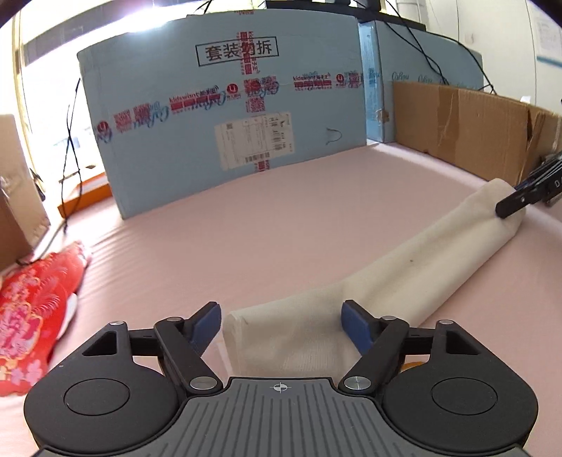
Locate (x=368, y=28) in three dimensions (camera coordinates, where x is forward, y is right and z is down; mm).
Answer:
(381, 177, -440)

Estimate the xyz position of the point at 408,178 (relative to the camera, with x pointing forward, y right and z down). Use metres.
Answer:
(0.345, 0.185, -0.095)

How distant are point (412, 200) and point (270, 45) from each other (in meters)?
0.316

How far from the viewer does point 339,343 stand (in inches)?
5.43

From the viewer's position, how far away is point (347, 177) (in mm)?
365

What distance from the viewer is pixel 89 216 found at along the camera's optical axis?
1.324 ft

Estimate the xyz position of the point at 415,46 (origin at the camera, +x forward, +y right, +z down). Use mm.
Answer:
(400, 294, -434)

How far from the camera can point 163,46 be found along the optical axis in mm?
263

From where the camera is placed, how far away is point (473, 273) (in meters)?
0.177

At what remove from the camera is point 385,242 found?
23.1 cm

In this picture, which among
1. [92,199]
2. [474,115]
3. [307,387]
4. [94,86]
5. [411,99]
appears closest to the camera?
[307,387]

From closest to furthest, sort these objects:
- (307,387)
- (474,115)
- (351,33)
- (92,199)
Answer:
1. (307,387)
2. (474,115)
3. (351,33)
4. (92,199)

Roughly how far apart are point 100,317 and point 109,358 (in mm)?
168

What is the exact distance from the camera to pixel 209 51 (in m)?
0.296

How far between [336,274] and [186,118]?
30.2cm

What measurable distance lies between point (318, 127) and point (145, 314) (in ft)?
1.306

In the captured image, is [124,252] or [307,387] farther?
[124,252]

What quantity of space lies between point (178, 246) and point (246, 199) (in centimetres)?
11.5

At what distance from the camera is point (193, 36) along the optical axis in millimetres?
274

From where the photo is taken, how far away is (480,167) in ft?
1.055

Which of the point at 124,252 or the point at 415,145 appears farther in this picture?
the point at 415,145

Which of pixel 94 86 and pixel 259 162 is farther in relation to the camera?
pixel 259 162

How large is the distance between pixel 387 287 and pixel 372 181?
0.223 metres
